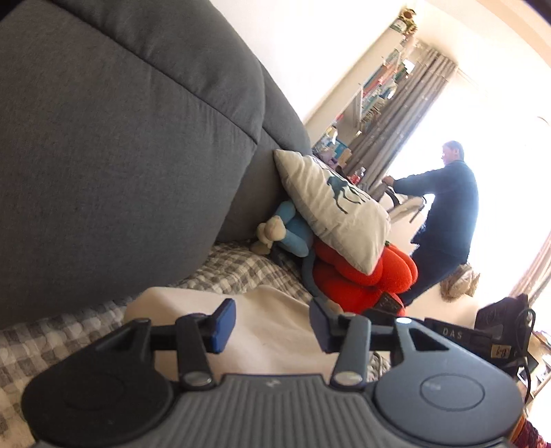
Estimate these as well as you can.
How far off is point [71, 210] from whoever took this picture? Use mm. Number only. 159
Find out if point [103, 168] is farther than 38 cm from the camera no
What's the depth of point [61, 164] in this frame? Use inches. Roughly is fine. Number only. 5
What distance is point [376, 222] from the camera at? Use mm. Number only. 674
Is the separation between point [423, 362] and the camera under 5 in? yes
